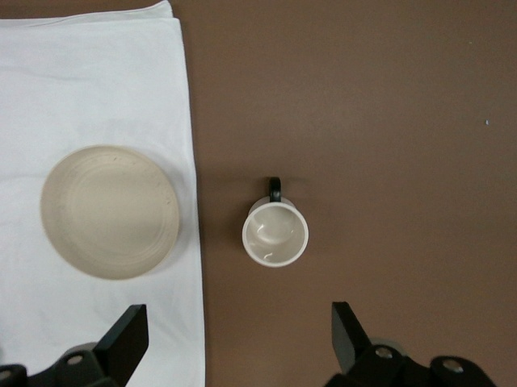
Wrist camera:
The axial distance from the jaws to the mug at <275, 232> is 0.361 meters.
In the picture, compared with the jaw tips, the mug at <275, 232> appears higher.
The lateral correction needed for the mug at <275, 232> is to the right.
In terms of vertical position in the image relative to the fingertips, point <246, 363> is further down.
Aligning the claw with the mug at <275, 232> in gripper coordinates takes 0.040 meters right and 0.046 meters down.
